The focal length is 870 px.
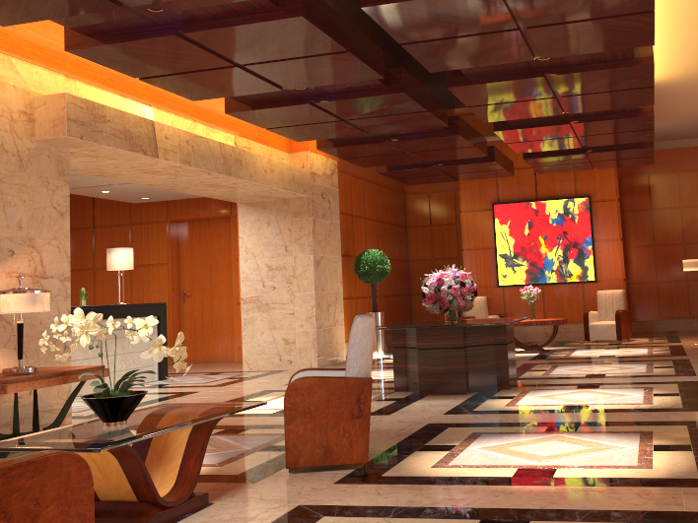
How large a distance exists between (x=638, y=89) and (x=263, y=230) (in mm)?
6830

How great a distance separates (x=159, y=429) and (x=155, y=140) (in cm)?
597

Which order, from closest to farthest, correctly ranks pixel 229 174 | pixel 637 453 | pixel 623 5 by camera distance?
pixel 637 453
pixel 623 5
pixel 229 174

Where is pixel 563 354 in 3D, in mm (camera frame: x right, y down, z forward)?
(3460, 1494, 14050)

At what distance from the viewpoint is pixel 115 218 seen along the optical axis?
16.9 meters

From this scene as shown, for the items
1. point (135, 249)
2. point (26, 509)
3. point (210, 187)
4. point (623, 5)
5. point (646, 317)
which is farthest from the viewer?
point (646, 317)

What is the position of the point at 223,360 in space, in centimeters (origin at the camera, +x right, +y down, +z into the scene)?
(-231, 182, 1647)

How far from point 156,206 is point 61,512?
1382cm

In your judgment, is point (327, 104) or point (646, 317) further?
point (646, 317)

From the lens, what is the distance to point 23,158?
8337 mm

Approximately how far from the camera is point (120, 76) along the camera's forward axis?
9853mm

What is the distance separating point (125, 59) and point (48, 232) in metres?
1.97

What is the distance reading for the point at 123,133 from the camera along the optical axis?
30.4 feet

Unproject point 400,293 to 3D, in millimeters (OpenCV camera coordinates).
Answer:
(1181, 711, 19921)

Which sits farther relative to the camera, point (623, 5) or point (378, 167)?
point (378, 167)

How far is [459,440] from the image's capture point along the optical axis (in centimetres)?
649

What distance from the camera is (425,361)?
9465 mm

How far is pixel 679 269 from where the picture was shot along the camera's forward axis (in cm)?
1869

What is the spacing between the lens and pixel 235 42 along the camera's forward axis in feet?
24.2

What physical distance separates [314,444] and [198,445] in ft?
3.02

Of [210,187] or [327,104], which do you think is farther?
[210,187]

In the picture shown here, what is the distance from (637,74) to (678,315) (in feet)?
36.1

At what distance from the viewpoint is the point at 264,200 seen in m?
14.4
